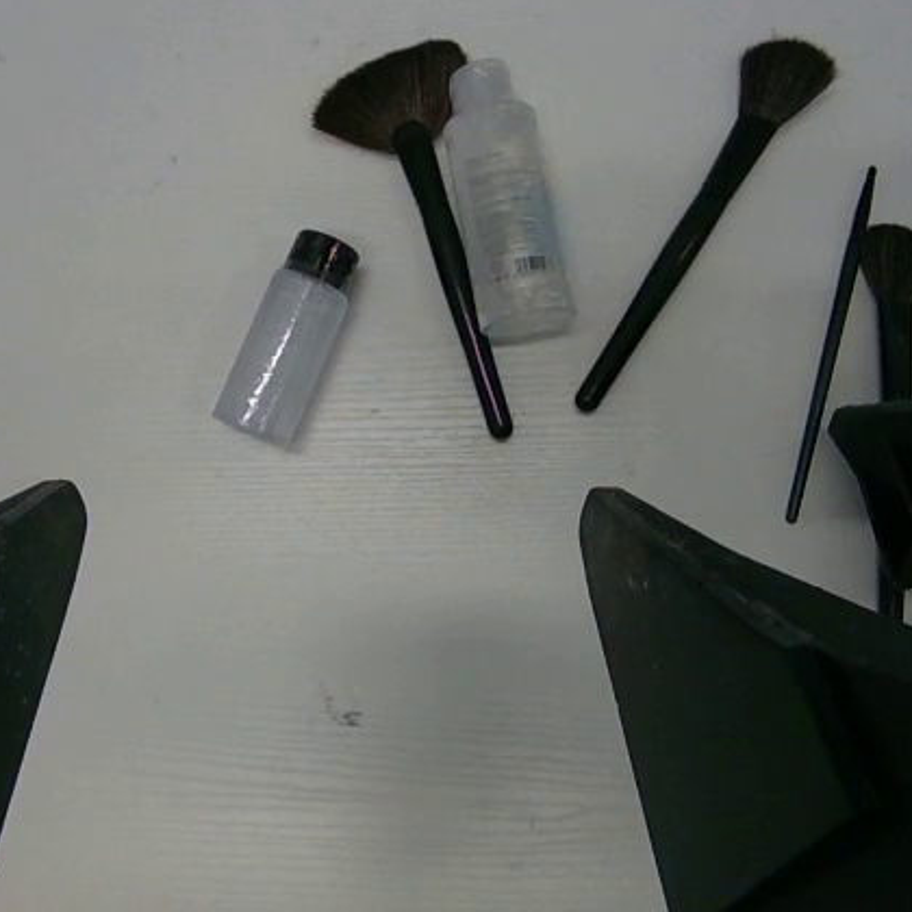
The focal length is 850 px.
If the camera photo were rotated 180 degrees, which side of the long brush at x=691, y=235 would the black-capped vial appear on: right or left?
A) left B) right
B)

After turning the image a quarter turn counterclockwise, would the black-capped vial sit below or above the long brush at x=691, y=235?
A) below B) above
A)

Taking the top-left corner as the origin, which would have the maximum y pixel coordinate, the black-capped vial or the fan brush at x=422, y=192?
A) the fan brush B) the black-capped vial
B)

